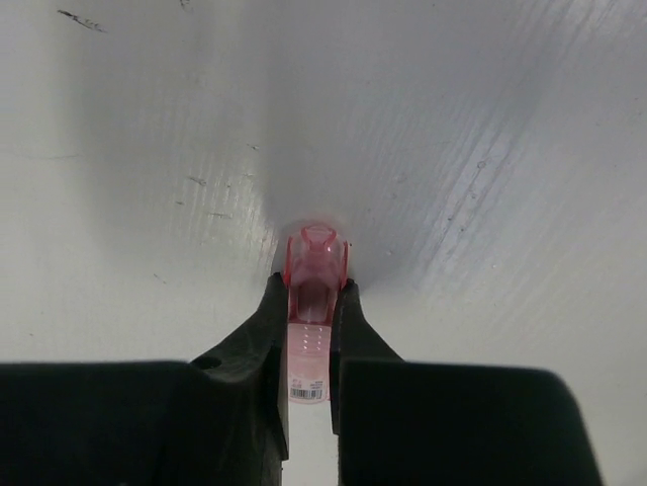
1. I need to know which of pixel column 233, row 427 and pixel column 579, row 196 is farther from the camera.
Pixel column 579, row 196
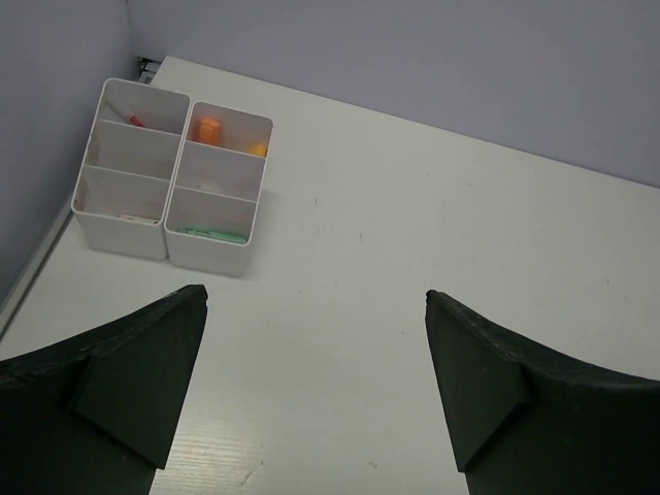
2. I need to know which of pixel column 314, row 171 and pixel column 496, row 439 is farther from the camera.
Pixel column 314, row 171
